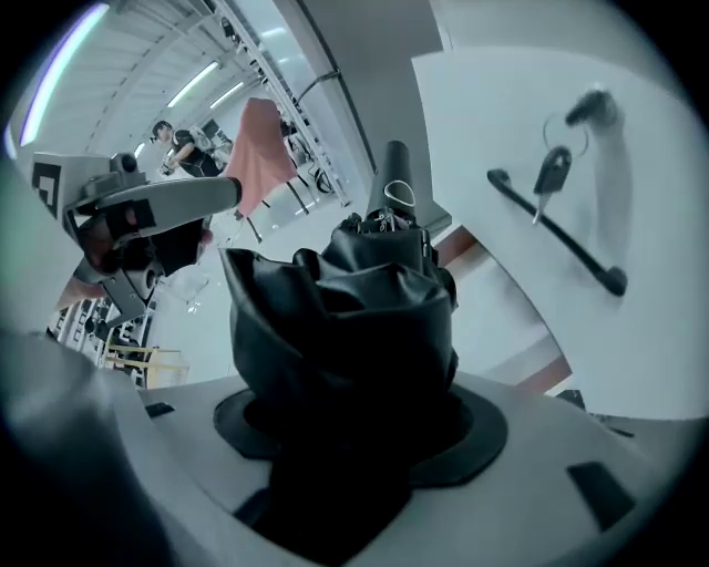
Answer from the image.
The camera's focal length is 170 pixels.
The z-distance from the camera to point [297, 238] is 112.3 cm.
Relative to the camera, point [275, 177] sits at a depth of 98.7 cm.
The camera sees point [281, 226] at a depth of 130.1 cm.
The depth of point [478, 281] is 29.1 cm.
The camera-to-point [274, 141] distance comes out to 84.0 cm.
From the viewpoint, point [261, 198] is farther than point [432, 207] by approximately 39.5 cm.
